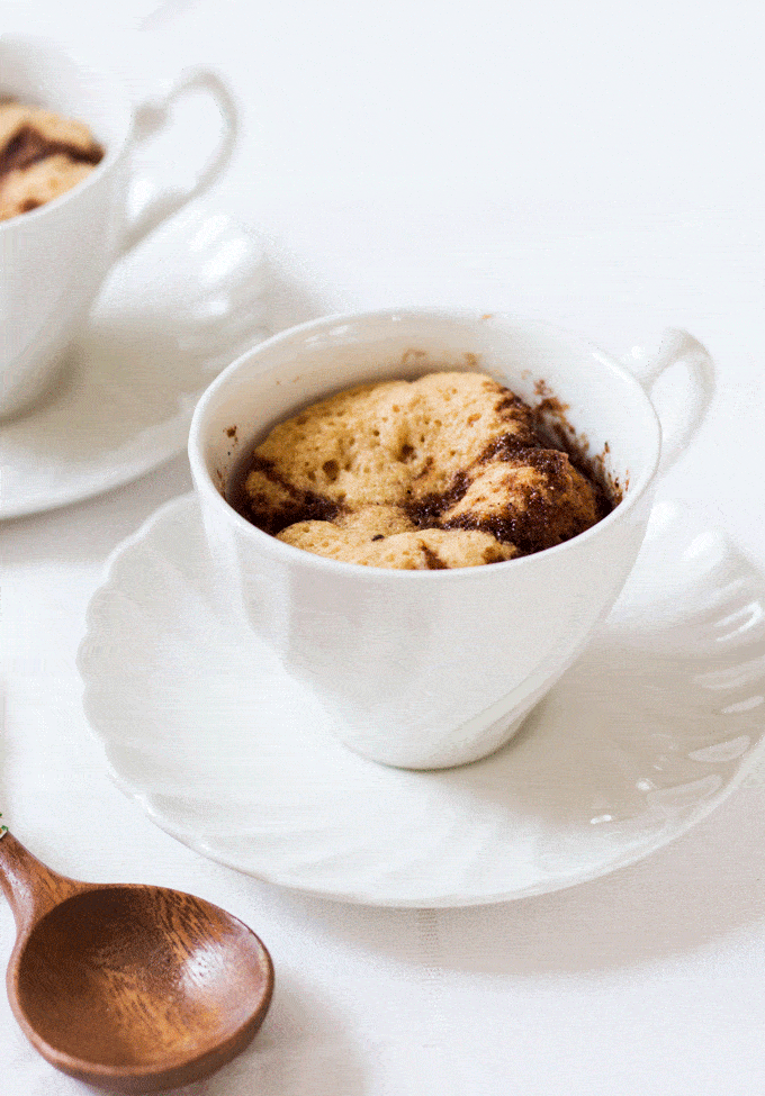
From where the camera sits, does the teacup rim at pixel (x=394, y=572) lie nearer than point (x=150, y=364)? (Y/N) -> Y.
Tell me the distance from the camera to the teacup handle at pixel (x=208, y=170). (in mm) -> Roughly 451 millimeters from the viewpoint.
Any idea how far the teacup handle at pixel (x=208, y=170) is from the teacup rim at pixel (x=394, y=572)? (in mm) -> That's roughly 177 millimeters.
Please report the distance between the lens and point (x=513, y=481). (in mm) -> It's 336 millimeters away.
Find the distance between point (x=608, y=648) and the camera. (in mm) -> Estimated at 365 millimeters.
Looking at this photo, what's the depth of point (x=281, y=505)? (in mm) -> Roughly 349 millimeters from the viewpoint.
